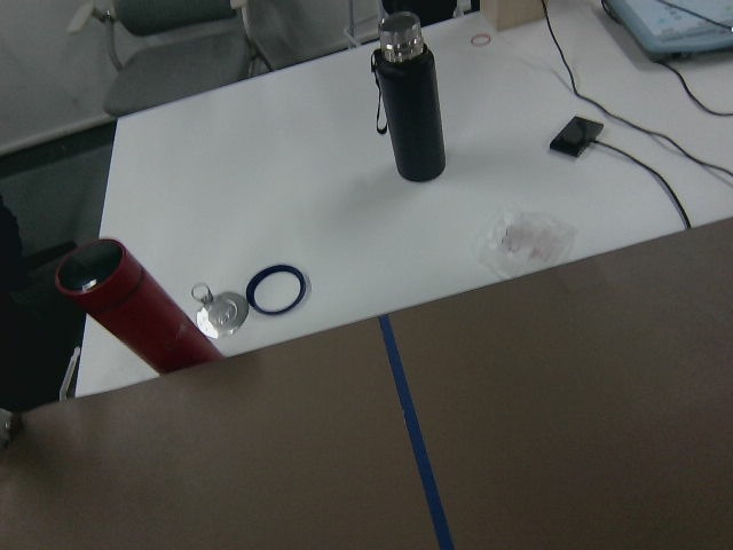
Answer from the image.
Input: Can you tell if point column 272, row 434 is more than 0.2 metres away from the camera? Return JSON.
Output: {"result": true}
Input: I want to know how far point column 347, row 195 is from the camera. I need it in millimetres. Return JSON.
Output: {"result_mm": 688}
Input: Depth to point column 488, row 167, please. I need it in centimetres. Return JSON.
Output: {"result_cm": 66.8}
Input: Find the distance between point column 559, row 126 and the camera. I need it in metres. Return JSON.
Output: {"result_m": 0.689}
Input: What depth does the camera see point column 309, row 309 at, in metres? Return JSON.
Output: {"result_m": 0.585}
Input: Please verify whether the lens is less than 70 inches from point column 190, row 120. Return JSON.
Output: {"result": true}
